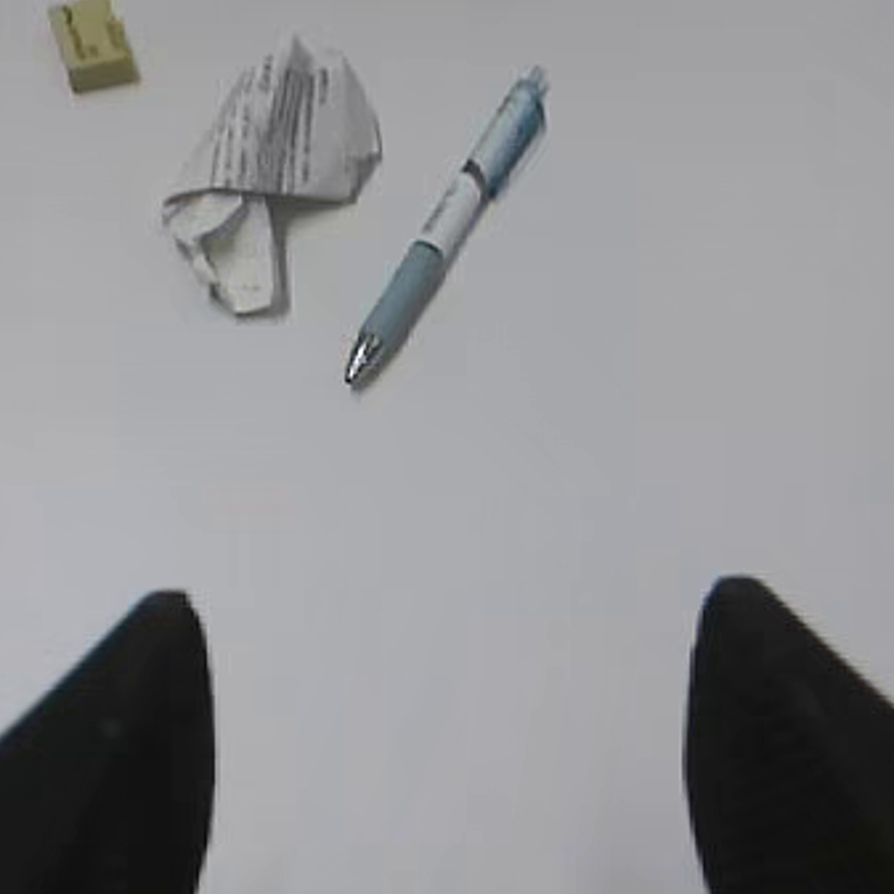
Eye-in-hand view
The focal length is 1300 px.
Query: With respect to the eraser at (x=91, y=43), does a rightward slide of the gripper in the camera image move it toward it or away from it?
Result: away from it
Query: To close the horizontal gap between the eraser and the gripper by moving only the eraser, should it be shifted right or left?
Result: right
